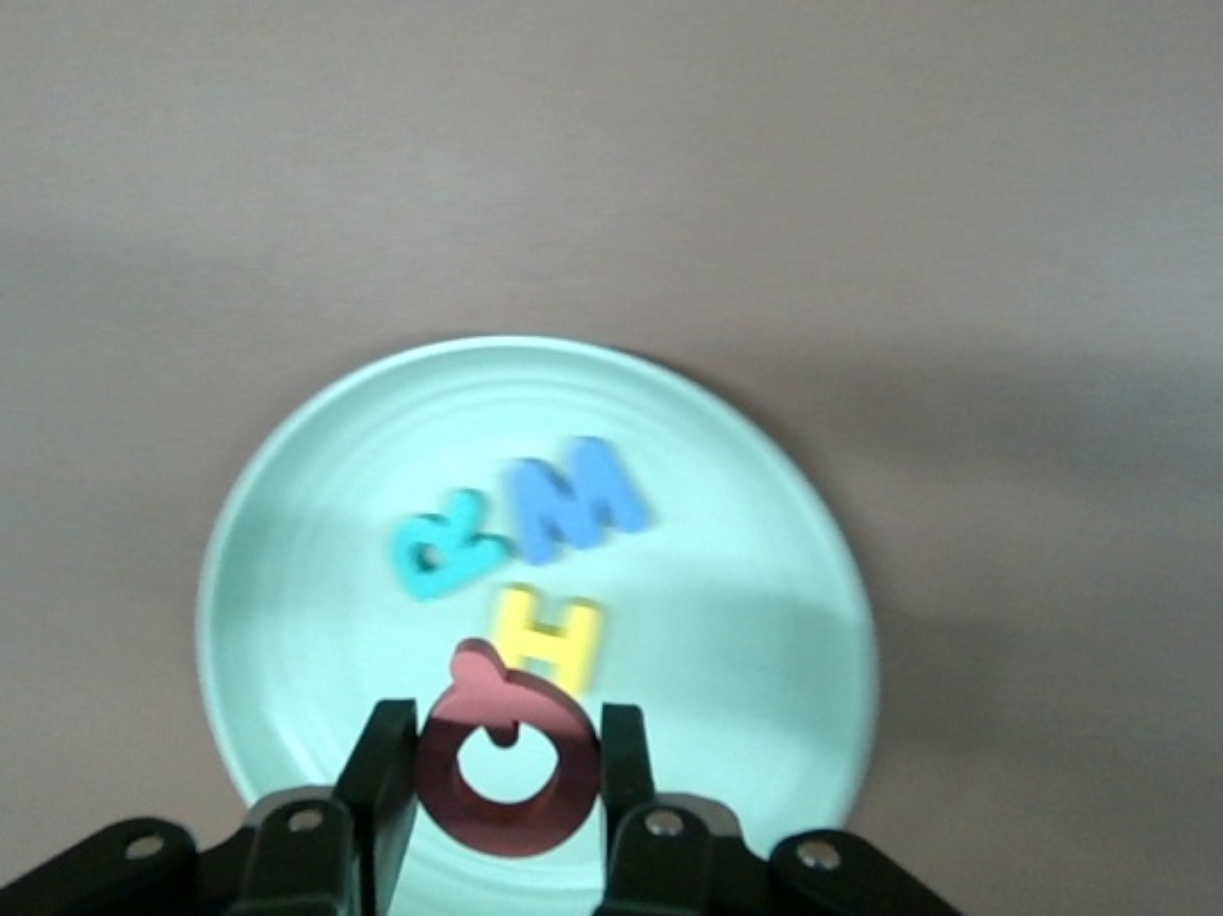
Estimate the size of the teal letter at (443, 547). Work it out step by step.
Actual size ~ 3.0 cm
Edge pixels: (398, 573), (481, 527)
Size in the image = sqrt((481 - 398)**2 + (573 - 527)**2) = 95 px
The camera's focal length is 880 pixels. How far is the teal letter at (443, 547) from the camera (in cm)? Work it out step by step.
Depth = focal length * actual size / size in the image = 880 * 3.0 / 95 = 27.8 cm
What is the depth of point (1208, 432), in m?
0.243
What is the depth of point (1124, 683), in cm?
25.7
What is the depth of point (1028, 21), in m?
0.234
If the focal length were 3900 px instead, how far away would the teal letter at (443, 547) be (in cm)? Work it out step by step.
Depth = focal length * actual size / size in the image = 3900 * 3.0 / 95 = 123.2 cm
